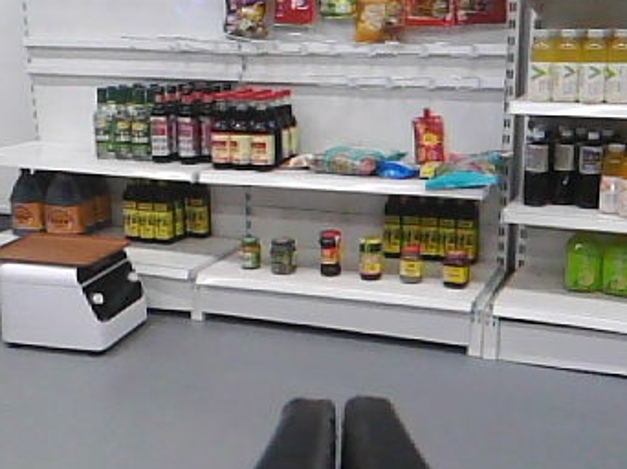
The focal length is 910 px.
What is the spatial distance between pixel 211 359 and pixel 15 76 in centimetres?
154.8

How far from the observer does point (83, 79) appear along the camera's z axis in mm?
3330

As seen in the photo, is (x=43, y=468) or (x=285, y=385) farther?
(x=285, y=385)

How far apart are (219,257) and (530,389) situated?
3.743 ft

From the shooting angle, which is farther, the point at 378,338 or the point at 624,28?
the point at 378,338

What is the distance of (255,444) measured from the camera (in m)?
2.09

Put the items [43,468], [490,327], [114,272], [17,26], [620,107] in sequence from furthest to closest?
[17,26], [114,272], [490,327], [620,107], [43,468]

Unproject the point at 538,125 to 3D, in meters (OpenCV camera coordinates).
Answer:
(0.637, -0.310, 2.567)

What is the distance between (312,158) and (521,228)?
2.238 ft

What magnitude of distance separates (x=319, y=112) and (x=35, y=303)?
107.5 centimetres

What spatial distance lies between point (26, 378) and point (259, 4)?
1337mm

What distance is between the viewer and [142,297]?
2846 millimetres

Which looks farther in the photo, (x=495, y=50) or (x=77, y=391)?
(x=495, y=50)

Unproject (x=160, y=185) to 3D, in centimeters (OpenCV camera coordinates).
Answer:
(-53.4, -16.8, 316.8)

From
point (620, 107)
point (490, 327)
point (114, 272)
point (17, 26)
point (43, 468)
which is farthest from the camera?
point (17, 26)

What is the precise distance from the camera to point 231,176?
2734 mm

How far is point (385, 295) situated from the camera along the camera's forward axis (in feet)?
8.54

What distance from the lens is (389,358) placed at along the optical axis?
8.352 ft

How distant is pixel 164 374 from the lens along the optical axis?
8.162 ft

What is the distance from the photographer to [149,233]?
3125mm

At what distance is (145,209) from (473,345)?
1.23 metres

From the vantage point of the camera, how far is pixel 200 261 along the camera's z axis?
2.96 meters

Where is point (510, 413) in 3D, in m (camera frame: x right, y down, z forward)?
(0.482, 0.440, 2.212)
